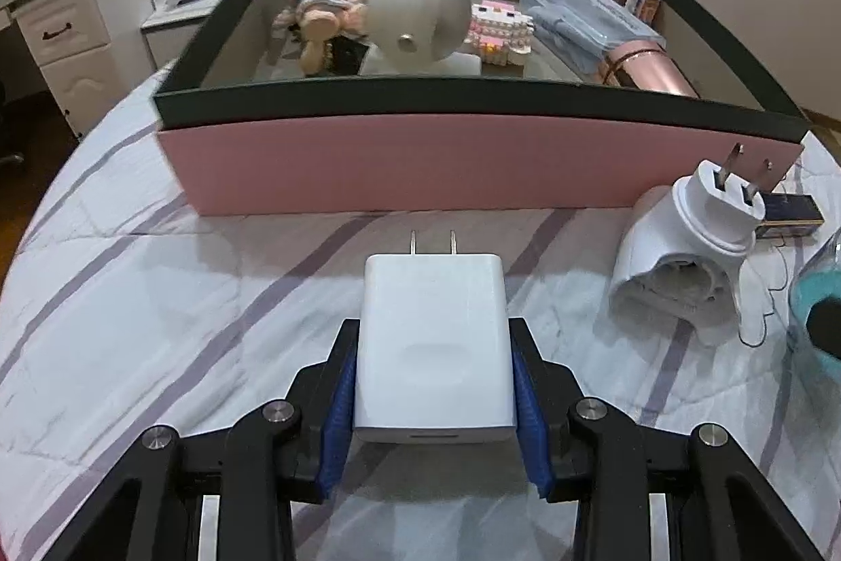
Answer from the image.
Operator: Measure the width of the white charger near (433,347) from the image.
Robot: 0.04 metres.
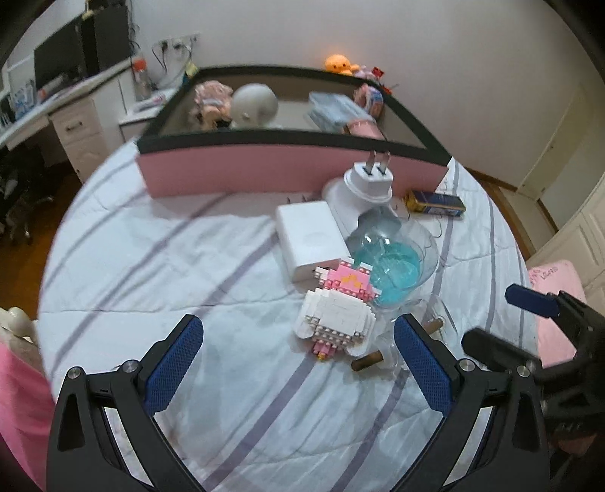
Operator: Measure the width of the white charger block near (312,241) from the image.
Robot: 0.04 metres.
